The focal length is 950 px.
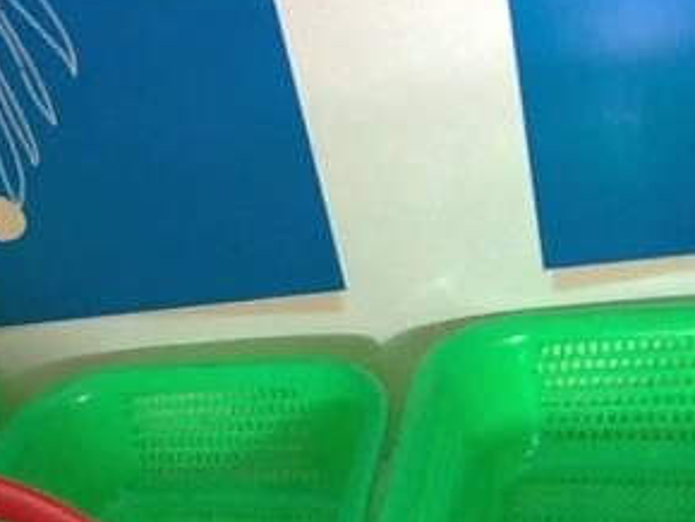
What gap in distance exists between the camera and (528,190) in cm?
57.3

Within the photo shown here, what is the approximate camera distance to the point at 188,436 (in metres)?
0.648

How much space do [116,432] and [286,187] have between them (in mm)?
219

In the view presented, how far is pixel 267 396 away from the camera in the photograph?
0.619 m

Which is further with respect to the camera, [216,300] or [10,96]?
[216,300]

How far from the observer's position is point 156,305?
651 millimetres

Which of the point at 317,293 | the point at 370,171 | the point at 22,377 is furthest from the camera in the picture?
the point at 22,377

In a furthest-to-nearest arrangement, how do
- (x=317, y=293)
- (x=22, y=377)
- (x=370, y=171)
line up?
(x=22, y=377)
(x=317, y=293)
(x=370, y=171)

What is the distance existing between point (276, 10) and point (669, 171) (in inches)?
9.37

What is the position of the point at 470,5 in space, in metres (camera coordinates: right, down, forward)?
(0.064, -0.137, 0.522)

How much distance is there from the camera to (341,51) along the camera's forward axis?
0.543 metres

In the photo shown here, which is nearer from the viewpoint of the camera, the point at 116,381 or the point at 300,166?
the point at 300,166

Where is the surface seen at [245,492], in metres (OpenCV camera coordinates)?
(-0.071, 0.160, 0.645)

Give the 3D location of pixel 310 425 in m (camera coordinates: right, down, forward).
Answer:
(-0.025, 0.107, 0.616)

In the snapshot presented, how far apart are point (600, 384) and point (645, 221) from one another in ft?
0.338

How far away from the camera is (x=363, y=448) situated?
530 mm

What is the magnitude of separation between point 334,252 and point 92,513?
0.257 meters

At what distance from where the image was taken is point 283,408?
2.030ft

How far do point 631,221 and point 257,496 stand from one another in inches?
11.75

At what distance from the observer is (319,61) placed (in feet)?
1.793

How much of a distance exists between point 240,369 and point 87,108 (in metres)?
0.196

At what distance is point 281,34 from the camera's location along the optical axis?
21.32 inches

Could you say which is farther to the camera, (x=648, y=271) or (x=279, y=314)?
(x=279, y=314)
